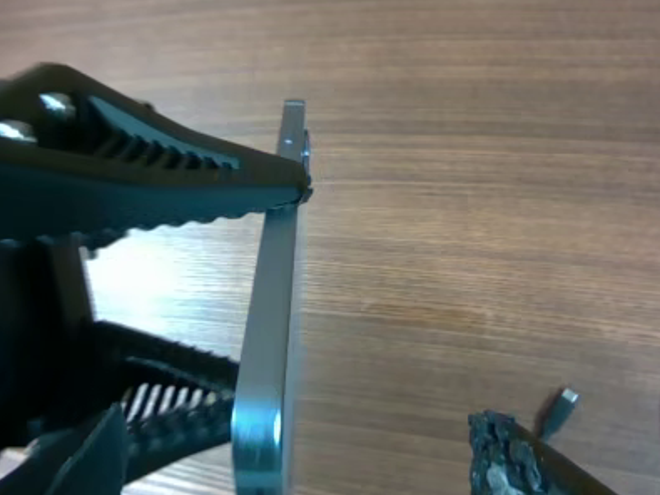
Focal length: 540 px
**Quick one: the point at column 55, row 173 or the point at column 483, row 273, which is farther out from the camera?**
The point at column 483, row 273 is more distant.

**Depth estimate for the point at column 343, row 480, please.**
Roughly 14.9 in.

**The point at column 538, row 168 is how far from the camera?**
About 16.8 in.

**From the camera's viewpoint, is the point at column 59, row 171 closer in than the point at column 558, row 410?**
yes

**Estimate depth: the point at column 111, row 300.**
It's about 17.6 in away.

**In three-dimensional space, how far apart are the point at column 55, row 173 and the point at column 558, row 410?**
Looks like 14.1 in.

